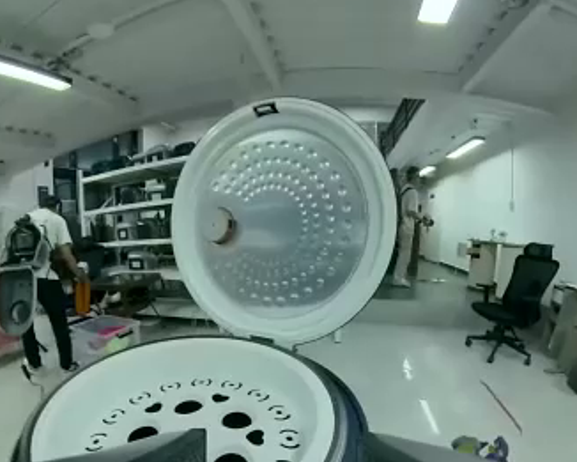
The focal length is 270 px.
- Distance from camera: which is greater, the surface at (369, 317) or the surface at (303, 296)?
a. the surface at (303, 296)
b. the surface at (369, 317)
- b.
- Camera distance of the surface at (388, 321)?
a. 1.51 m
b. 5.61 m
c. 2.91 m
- c.
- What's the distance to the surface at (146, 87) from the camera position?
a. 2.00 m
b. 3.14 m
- b.
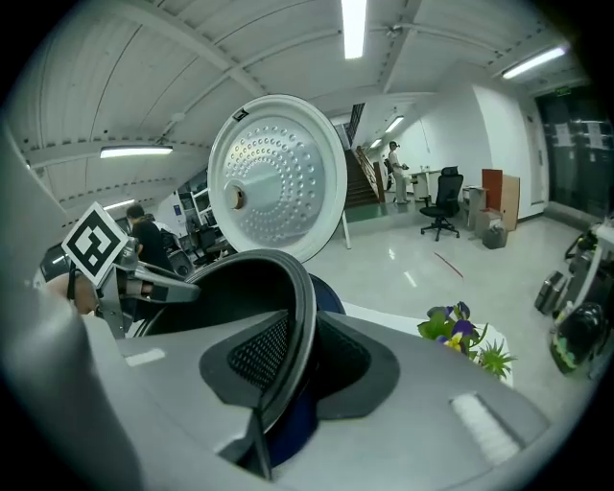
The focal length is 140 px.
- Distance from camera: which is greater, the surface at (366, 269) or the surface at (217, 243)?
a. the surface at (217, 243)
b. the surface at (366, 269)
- a.
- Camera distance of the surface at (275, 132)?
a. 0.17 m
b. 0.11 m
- a.
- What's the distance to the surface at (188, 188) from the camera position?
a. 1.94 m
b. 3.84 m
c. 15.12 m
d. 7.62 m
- b.
